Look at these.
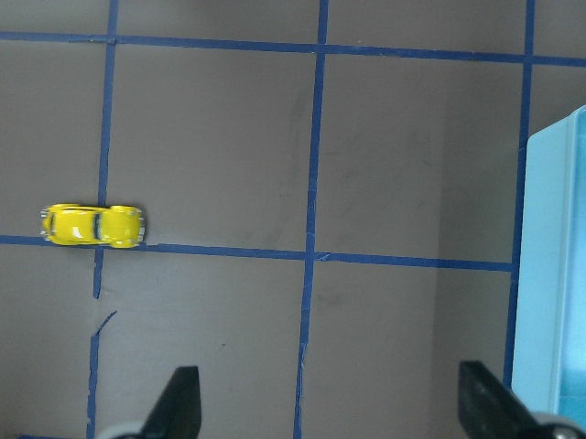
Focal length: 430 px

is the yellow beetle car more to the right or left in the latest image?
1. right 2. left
2
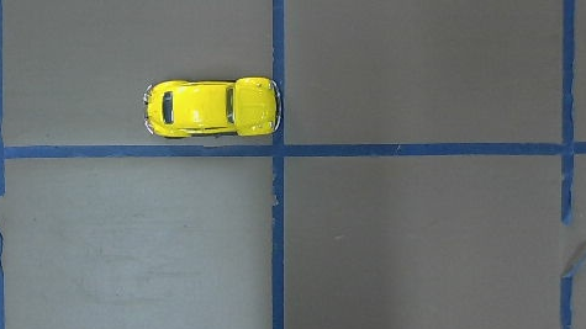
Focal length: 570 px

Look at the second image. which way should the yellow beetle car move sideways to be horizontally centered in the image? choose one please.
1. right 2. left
1
